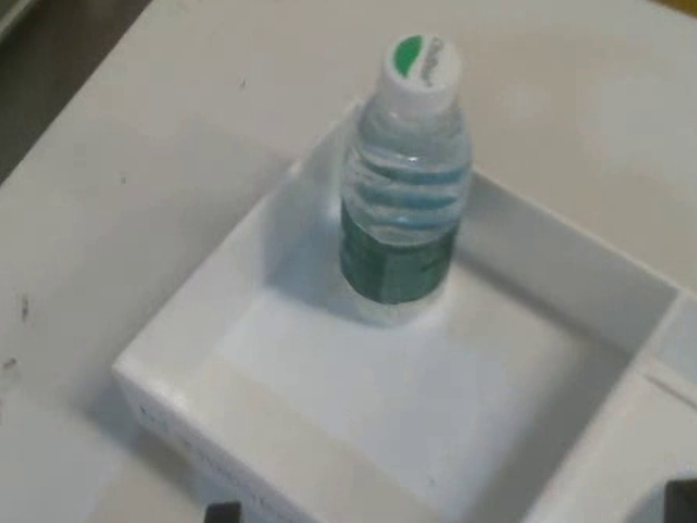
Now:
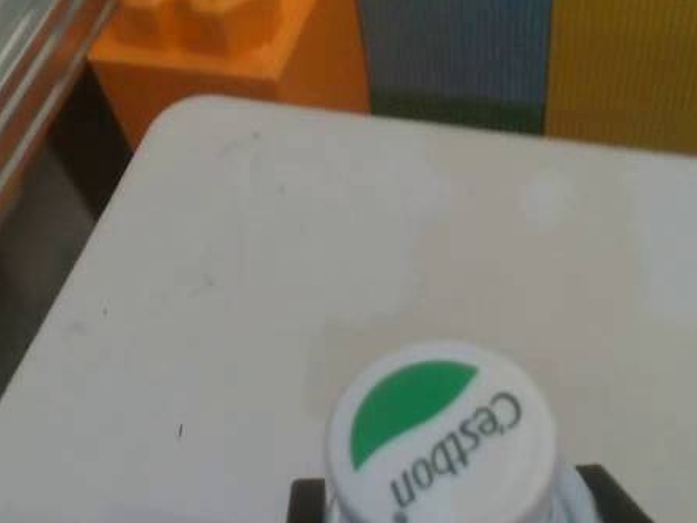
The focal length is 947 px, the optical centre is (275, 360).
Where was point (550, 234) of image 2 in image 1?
[524, 9]
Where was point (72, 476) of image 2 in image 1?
[166, 97]
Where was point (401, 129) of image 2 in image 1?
out of view
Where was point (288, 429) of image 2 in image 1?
[319, 97]
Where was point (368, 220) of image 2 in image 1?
out of view
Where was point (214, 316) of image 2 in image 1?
[281, 14]
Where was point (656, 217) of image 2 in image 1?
[597, 13]
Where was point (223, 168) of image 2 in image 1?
out of view
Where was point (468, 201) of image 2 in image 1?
out of view
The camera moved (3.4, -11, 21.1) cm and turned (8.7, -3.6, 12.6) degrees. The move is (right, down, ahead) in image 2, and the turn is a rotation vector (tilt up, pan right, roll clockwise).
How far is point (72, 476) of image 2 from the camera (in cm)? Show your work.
Match in image 1: (166, 97)
Lens distortion: small
Without the rotation = (166, 97) rotated by (-8.7, 3.6, -12.6) degrees = (190, 269)
Parallax in y = 269 - 476 = -207 px
Pixels from centre = 269 - 360 = -91 px
Depth = (focal length * move down - pixels from centre * move ahead) / parallax = (947 * (-11) - (-91) * 21.1) / (-207) = (-10417 - (-1920.1)) / (-207) = -8496.9 / (-207) = 41.0 cm
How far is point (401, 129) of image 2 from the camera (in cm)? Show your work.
Match in image 1: out of view, so can't triangulate
Estimated depth ~ 48.6 cm
